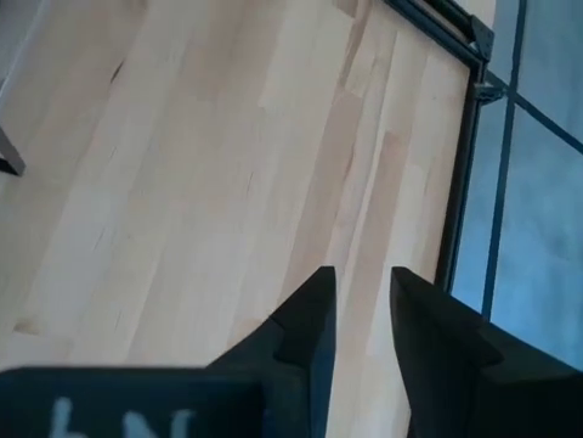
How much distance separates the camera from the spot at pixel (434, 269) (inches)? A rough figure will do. 23
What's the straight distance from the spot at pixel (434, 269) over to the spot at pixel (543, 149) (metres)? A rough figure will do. 2.22
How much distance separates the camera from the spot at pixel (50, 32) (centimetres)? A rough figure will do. 38
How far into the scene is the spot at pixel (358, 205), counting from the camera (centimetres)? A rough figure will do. 53
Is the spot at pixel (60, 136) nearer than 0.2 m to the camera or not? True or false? false
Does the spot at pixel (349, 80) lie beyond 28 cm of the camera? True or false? true
